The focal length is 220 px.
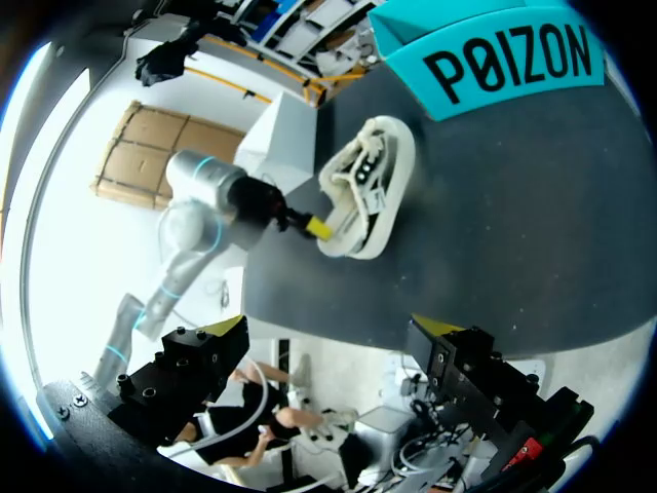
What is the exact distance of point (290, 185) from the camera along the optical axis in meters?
0.604

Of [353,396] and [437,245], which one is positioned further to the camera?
[353,396]

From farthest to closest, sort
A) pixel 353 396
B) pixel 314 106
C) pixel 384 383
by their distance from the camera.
1. pixel 314 106
2. pixel 353 396
3. pixel 384 383

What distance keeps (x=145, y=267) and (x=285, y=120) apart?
135.4 centimetres

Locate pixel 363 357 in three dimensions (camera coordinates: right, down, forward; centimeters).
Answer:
(20.7, 68.8, 117.0)

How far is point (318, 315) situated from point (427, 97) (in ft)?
1.469

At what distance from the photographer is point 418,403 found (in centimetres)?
73.3

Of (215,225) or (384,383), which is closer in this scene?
(215,225)

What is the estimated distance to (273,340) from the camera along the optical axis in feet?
5.526

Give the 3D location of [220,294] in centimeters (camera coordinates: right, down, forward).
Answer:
(-80.3, 37.4, 142.9)

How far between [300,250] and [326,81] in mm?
2354

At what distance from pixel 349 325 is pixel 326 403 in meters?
1.400

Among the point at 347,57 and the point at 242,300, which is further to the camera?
the point at 347,57

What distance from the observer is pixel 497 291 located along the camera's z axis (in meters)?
0.199

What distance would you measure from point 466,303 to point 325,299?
0.883 ft

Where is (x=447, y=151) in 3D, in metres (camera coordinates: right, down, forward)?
(0.183, -0.143, 0.283)

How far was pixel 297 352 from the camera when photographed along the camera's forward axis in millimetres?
1659

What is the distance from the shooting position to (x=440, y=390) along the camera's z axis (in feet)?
0.208

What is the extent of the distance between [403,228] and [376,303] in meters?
0.126

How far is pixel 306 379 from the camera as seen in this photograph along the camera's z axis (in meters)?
1.478

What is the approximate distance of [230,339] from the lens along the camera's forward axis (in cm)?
8.7

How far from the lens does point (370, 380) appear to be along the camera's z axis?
1.099 meters

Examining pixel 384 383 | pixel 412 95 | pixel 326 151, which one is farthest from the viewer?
pixel 384 383
